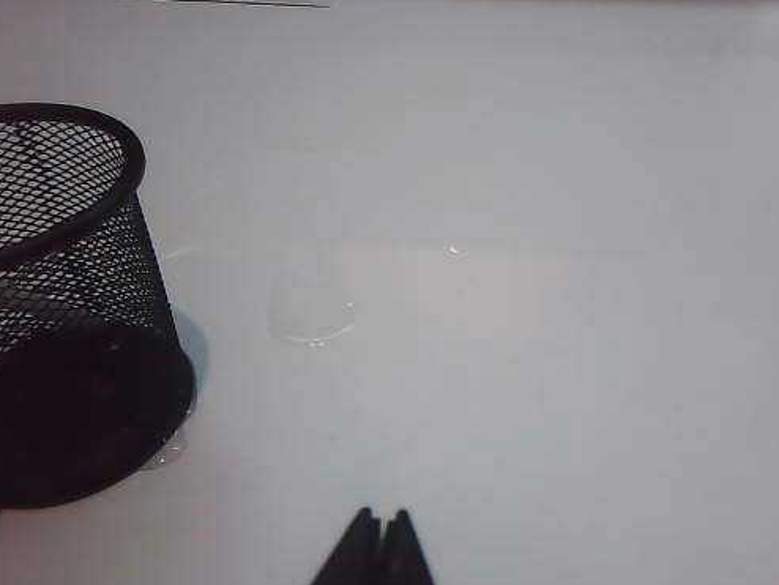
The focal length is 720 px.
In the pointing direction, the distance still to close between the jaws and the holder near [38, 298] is 10 centimetres.
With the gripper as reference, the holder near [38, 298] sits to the left.
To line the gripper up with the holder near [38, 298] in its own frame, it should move 11 centimetres left and 3 centimetres down.
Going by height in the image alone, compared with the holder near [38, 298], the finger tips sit lower.
